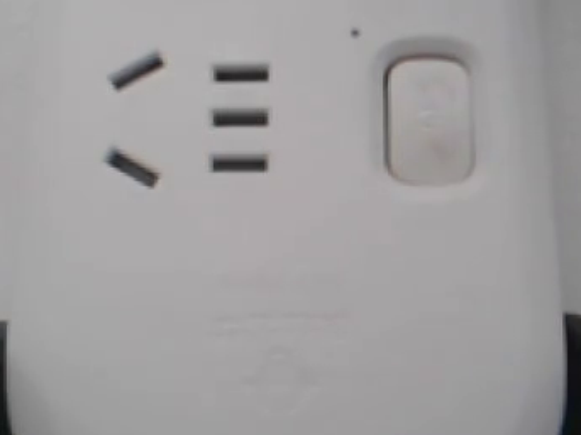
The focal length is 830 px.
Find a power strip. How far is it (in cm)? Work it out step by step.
Location: (283, 334)
Edges: (43, 173), (544, 173)
Size in the image = 544 - 43 = 501 px
Physical size: about 6.7 cm
Depth = focal length * physical size / size in the image = 830 * 6.7 / 501 = 11.1 cm
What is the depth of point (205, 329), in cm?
10.5
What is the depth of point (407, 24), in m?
0.11
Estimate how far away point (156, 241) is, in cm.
10.8
